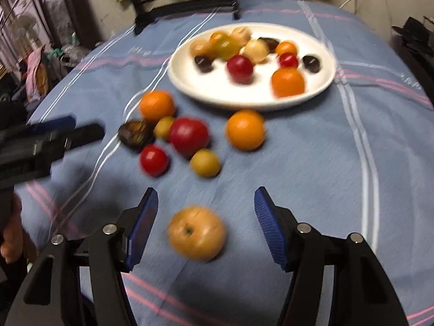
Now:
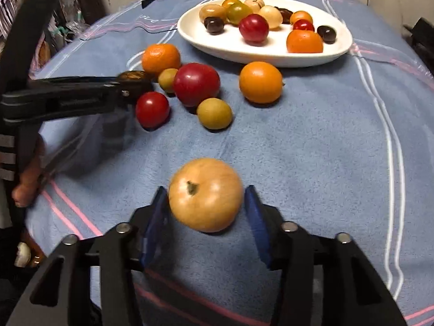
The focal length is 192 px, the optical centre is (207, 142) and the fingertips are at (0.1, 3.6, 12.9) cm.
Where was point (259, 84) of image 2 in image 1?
[244, 135]
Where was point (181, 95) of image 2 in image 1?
[177, 146]
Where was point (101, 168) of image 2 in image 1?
[112, 214]
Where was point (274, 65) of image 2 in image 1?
[259, 111]
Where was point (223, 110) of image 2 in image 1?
[212, 163]
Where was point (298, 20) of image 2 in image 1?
[283, 53]
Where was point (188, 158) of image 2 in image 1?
[184, 204]
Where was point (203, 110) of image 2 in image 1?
[196, 163]
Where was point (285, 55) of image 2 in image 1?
[268, 101]
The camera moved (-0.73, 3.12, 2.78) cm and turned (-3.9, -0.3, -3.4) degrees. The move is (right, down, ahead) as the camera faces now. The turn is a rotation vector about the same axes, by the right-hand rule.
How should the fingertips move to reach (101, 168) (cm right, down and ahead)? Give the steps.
Same point in image 1: (112, 214)
Lens distortion: too large to triangulate
Depth: about 14.9 cm
Right of the camera: about -9.3 cm
Down from the camera: about 2.3 cm
From the fingertips = (right, down, depth) - fingertips = (-9.3, 2.3, 14.9) - (0.1, 3.6, 12.9) = (-9.4, -1.3, 2.0) cm
Would closing now pinch that exact spot? no
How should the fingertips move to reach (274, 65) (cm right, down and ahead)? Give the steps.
Same point in image 1: (259, 111)
Lens distortion: too large to triangulate
Depth: about 17.0 cm
Right of the camera: about 6.6 cm
Down from the camera: about -7.6 cm
From the fingertips = (right, down, depth) - fingertips = (6.6, -7.6, 17.0) - (0.1, 3.6, 12.9) = (6.5, -11.2, 4.1) cm
Would closing now pinch that exact spot? no
